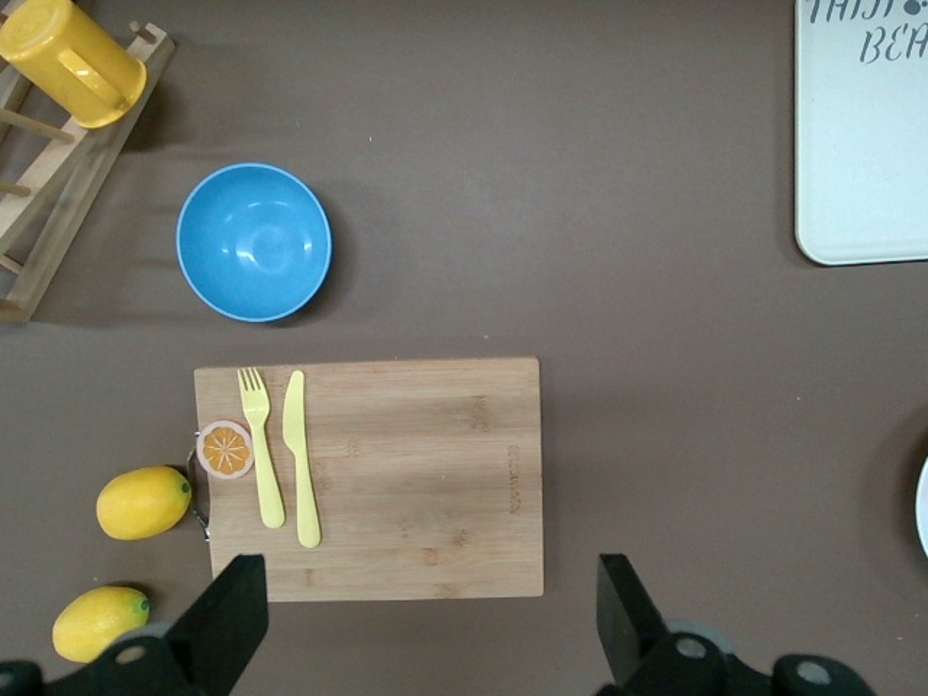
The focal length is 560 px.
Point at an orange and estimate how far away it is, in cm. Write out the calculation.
Position in the image: (224, 442)
Edge pixels: (197, 449), (253, 449)
Span in the image = 253 - 197 = 56 px
True span ≈ 5.4 cm
Depth = focal length * true span / span in the image = 560 * 5.4 / 56 = 54.0 cm
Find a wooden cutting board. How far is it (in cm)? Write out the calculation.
Position in the image: (427, 445)
Edge pixels: (209, 483), (540, 476)
Span in the image = sqrt((540 - 209)^2 + (483 - 476)^2) = 331 px
True span ≈ 32.2 cm
Depth = focal length * true span / span in the image = 560 * 32.2 / 331 = 54.5 cm
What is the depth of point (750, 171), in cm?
52.1
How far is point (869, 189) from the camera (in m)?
0.520
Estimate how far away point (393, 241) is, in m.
0.533
